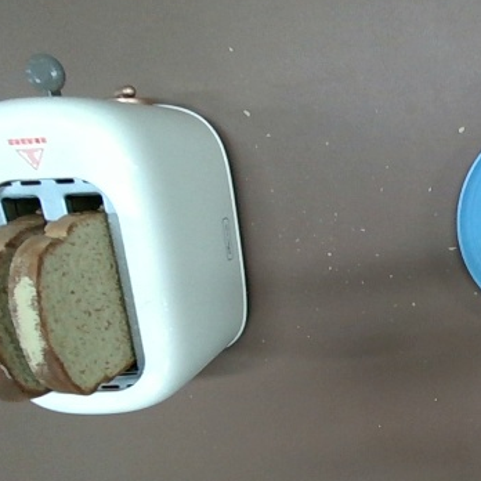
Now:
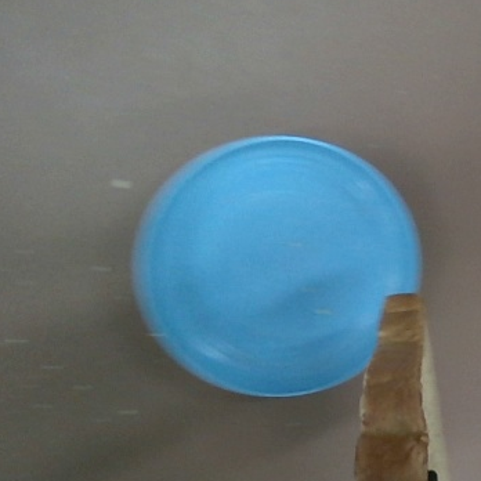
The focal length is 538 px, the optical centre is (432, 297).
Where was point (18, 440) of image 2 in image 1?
[344, 302]
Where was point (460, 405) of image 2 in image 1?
out of view
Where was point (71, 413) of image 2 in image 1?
[380, 293]
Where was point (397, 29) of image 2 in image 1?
out of view
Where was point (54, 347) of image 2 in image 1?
[385, 240]
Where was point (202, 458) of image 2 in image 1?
[454, 356]
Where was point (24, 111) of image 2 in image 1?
[419, 71]
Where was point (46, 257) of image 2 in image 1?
[400, 174]
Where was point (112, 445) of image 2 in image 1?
[398, 326]
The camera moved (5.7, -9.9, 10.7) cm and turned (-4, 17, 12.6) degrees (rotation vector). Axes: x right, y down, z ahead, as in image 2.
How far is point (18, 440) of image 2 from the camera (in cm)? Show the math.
In image 1: (344, 302)
Lens distortion: too large to triangulate
Estimated depth ≈ 38.8 cm
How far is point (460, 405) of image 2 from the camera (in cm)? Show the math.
In image 1: out of view, so can't triangulate
Estimated depth ≈ 52.1 cm
